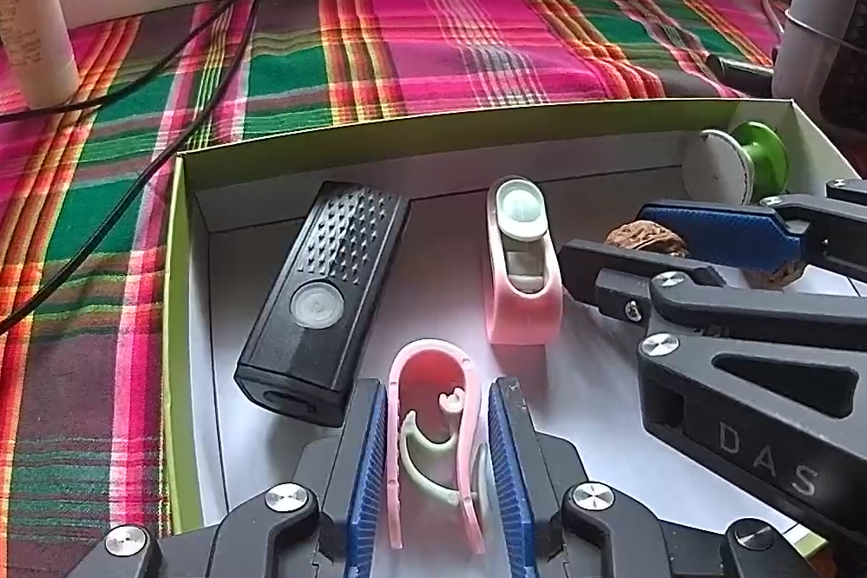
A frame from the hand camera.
If this photo were rotated 90 degrees clockwise, would the black remote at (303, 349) end up below or above the pink clip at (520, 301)?
above
Which is horizontally closer to the right edge of the image, the black remote or the pink clip?
the pink clip
